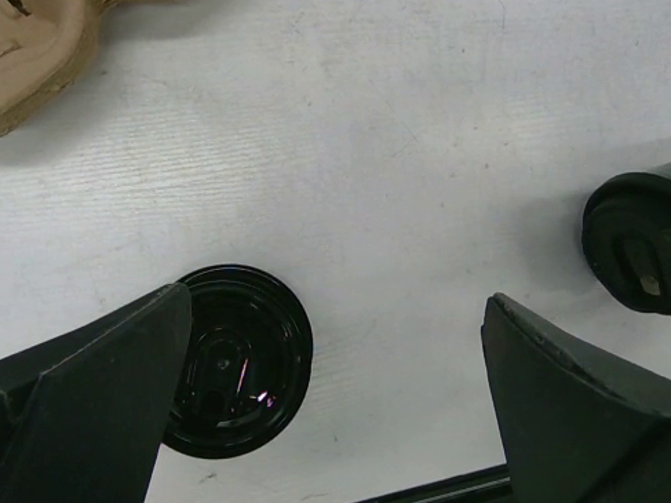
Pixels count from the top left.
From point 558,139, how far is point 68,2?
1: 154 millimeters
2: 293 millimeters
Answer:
2
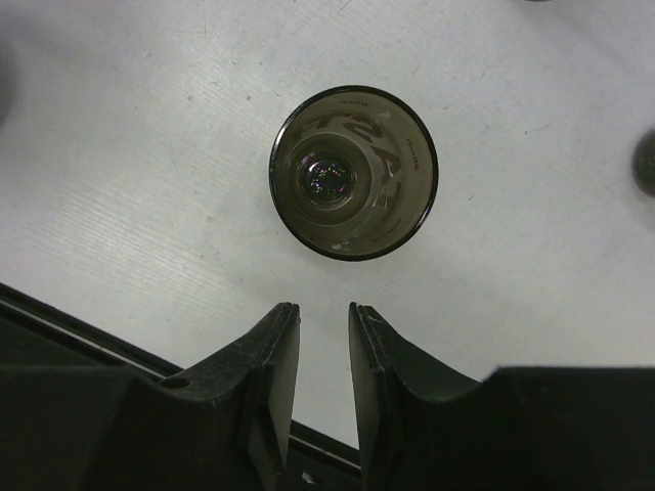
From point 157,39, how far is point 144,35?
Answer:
8 millimeters
